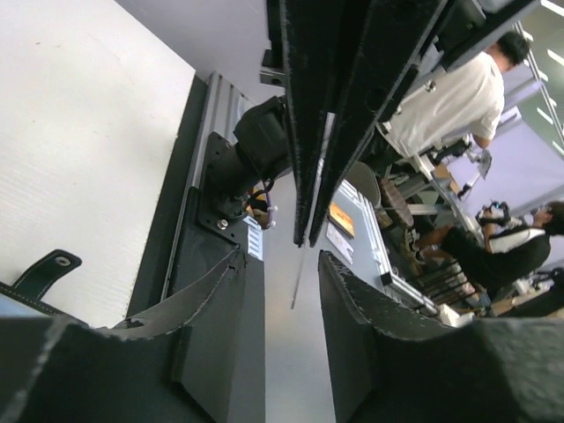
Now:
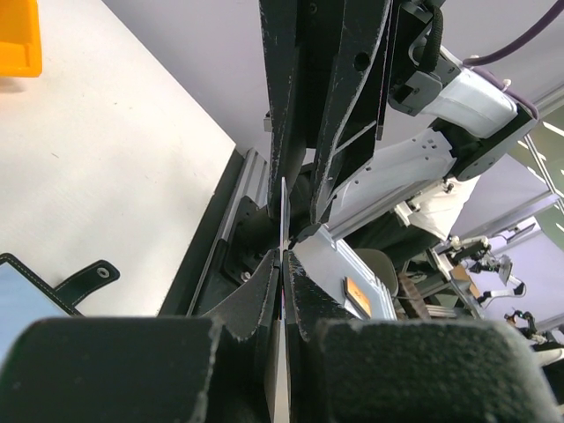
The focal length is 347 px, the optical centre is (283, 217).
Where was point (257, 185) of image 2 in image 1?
[225, 115]
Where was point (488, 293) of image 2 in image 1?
[467, 186]
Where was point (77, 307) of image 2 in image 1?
[43, 299]
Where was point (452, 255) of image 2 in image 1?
[434, 155]
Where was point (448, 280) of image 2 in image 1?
[430, 180]
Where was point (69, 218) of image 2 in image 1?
[12, 202]
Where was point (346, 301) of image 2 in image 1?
[329, 225]
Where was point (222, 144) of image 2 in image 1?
[180, 73]
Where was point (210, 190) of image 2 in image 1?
[172, 133]
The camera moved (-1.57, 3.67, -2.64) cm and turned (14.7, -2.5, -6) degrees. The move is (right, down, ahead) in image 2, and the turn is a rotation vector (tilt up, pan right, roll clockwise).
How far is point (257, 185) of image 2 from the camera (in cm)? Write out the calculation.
In image 1: (225, 115)
Lens distortion: small
Without the rotation = (225, 115) rotated by (-14.7, 2.5, 6) degrees = (249, 203)
Shift in y = 203 - 185 = 18 px
Pixels from centre = 203 - 217 = -14 px
Depth = (focal length · move down - pixels from centre · move ahead) / shift = (347 · 3.67 - (-14) · (-2.64)) / 18 = (1273.49 - 36.96) / 18 = 1236.53 / 18 = 68.7 cm
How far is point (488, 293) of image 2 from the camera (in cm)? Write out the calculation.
In image 1: (467, 186)
Lens distortion: small
Without the rotation = (467, 186) rotated by (-14.7, 2.5, 6) degrees = (488, 297)
Shift in y = 297 - 293 = 4 px, too small to triangulate
Estimated depth ≈ 299.7 cm
